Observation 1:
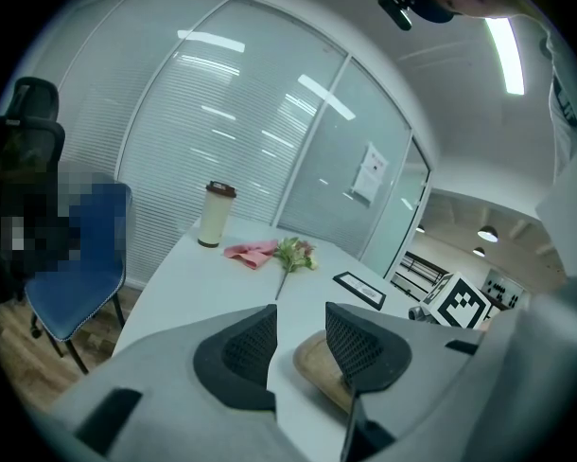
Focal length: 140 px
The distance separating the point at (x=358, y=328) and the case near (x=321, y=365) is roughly 135 mm.
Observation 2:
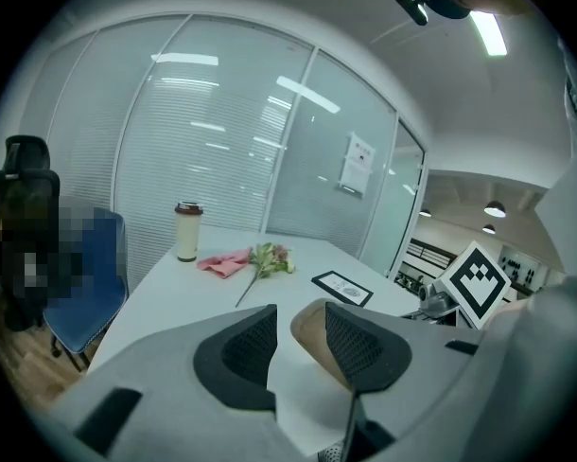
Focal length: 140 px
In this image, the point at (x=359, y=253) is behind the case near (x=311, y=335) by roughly 1296 mm.
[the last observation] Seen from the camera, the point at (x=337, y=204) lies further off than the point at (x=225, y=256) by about 678 mm.
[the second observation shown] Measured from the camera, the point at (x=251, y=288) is 386 mm away.
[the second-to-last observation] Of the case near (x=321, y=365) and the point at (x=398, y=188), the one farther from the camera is the point at (x=398, y=188).
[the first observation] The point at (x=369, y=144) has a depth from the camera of 1030 mm.
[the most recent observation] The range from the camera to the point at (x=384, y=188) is 1260 mm.
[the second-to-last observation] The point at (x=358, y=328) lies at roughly 66 mm from the camera.
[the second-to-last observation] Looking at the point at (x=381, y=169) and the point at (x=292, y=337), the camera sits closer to the point at (x=292, y=337).
